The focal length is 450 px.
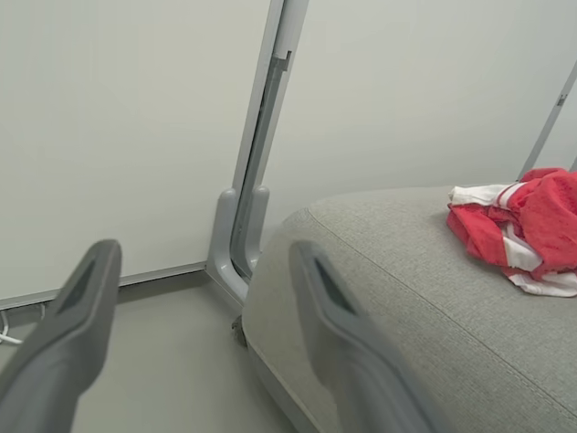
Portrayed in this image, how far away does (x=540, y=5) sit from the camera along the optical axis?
1.170 m

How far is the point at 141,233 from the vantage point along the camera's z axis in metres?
0.761

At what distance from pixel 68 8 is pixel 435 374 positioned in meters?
0.589

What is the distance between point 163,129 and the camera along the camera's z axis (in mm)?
695

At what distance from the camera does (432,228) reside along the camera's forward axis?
568 millimetres

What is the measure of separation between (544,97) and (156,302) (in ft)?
4.181

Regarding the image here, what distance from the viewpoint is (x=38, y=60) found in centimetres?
53.2

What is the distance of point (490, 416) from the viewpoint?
39.4 centimetres

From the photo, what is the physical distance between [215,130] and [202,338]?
14.89 inches

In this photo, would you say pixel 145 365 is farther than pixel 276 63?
No

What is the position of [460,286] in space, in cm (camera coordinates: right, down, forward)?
(17.1, 7.0, 47.5)

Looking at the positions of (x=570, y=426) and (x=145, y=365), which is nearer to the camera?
(x=570, y=426)

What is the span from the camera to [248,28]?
2.335 feet

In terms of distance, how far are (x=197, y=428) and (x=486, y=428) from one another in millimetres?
407

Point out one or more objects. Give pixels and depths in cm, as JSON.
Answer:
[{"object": "clothing", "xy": [568, 221], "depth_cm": 46.4}]

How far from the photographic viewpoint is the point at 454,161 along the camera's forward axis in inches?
51.31

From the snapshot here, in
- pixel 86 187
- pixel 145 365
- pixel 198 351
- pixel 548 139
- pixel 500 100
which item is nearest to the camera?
pixel 86 187

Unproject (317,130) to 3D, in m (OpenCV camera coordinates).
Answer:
(0.056, -0.174, 0.919)
